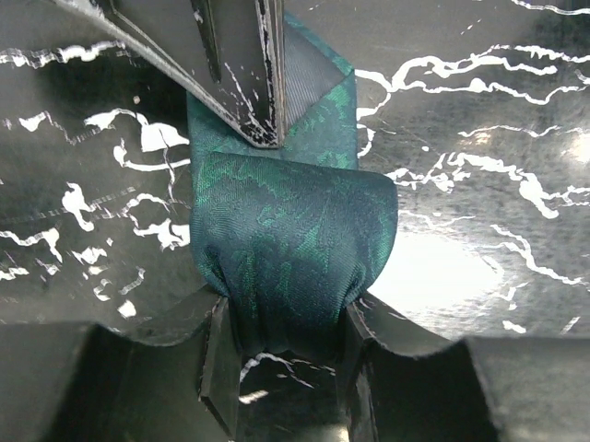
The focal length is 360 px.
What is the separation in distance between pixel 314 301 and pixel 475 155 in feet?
0.386

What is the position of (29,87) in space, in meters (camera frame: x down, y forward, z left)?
(-0.067, 0.175, 0.131)

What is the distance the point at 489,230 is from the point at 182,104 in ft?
0.507

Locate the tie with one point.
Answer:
(290, 230)

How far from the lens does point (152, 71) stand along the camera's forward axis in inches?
6.93

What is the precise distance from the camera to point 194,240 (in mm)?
102

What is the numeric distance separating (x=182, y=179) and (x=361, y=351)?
0.396 ft

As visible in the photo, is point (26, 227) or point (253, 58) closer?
point (253, 58)

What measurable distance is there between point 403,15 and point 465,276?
13.4cm

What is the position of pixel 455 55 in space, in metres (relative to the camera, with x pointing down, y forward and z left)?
(-0.084, 0.178, -0.080)

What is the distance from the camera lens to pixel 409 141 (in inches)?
6.65

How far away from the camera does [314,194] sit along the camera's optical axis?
0.103 metres

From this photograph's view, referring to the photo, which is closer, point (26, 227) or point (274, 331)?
point (274, 331)

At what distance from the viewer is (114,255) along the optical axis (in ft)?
0.520

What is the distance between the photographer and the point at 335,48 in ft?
0.585

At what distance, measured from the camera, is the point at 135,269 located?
157mm

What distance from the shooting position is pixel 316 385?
0.148m

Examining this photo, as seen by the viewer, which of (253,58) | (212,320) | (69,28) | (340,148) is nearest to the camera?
(212,320)
